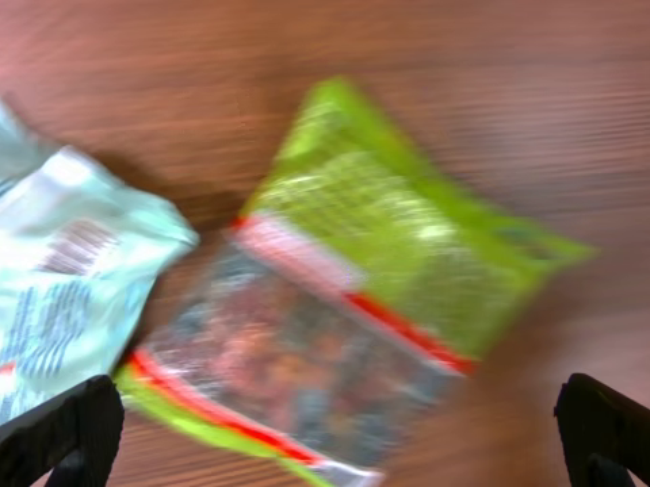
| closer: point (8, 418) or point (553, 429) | point (8, 418) |
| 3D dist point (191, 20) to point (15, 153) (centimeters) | 7.7 |
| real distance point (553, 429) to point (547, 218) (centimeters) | 13.4 |
